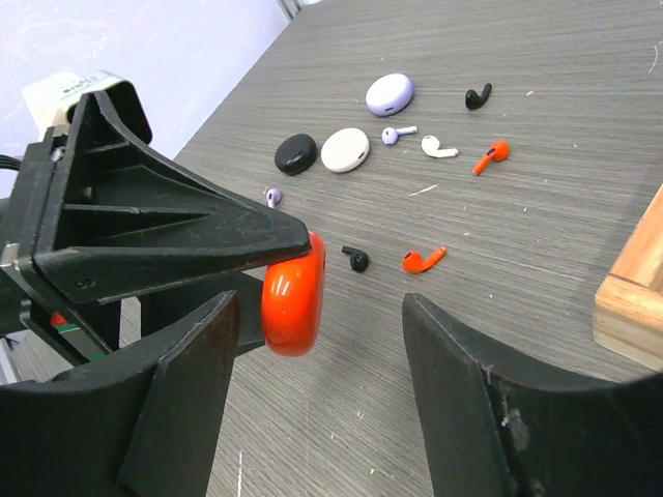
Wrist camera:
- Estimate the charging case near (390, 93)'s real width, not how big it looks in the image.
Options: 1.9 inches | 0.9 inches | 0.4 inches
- 1.9 inches
